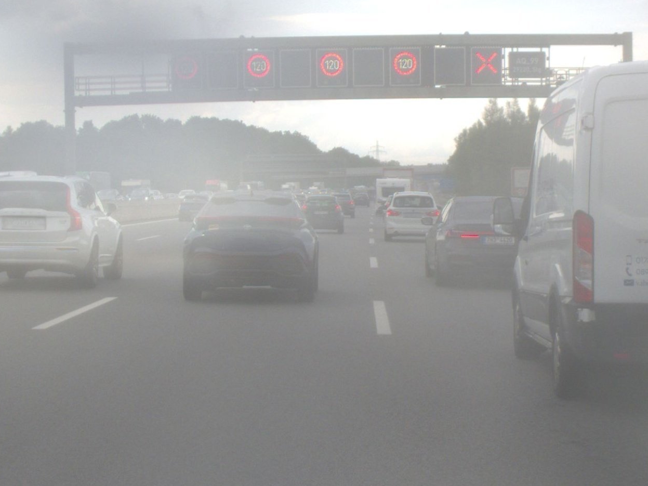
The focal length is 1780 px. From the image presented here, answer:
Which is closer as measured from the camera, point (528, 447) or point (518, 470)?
point (518, 470)

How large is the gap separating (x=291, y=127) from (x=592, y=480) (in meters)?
13.6

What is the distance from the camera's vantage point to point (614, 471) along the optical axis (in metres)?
9.97

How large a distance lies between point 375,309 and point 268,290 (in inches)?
69.7

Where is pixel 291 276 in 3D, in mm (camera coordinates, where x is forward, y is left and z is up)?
(22907, 416, -426)

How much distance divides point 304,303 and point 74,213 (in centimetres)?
442

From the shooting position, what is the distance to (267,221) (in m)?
22.9

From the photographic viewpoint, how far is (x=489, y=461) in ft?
33.9

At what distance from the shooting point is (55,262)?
25.4 metres

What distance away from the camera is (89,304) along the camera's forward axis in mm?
24751

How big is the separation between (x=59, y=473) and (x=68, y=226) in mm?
16074

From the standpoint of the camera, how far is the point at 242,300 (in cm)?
2284

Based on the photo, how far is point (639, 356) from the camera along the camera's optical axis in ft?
37.6

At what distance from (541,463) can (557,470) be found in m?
0.34

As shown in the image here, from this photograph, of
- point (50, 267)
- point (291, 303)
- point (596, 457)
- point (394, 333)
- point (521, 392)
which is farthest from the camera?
point (50, 267)

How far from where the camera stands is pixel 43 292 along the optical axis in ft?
83.3

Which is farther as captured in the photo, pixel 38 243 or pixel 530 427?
pixel 38 243

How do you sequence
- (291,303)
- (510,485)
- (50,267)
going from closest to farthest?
(510,485) → (291,303) → (50,267)

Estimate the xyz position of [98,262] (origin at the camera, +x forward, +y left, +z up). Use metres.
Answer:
(26.41, 3.35, -0.28)

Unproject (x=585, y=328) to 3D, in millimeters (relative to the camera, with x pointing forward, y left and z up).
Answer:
(11668, -1709, -557)

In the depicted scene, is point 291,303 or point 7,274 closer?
point 291,303

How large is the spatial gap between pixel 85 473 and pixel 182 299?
517 inches

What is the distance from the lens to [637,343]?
11.5 m
